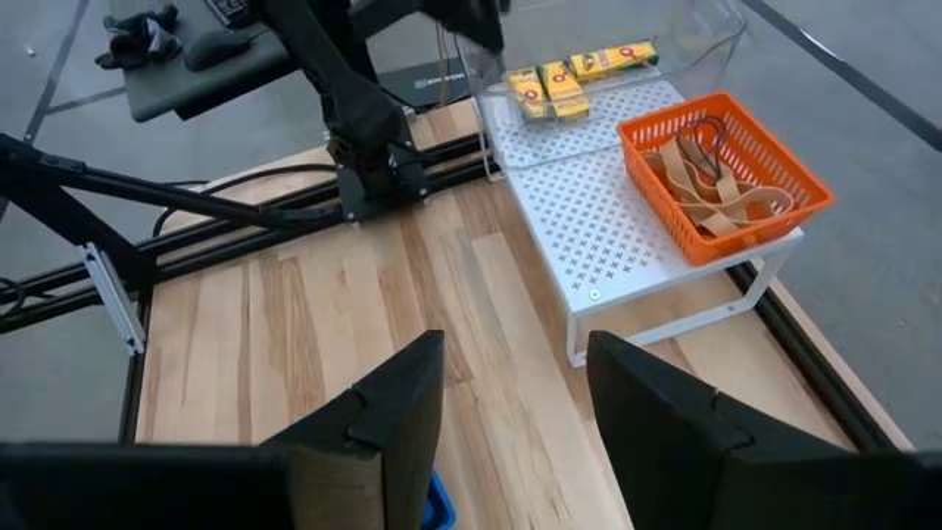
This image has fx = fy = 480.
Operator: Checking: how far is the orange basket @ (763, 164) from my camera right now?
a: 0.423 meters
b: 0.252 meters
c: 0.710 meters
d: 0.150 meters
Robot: a
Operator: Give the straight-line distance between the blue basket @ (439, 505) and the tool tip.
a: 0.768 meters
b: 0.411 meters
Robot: b
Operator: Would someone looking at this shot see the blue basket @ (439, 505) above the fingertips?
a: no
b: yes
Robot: a
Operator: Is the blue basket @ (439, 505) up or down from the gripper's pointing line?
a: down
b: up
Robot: a
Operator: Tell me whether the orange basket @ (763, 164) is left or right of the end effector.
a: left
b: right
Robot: b
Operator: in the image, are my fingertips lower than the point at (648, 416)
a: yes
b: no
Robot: b
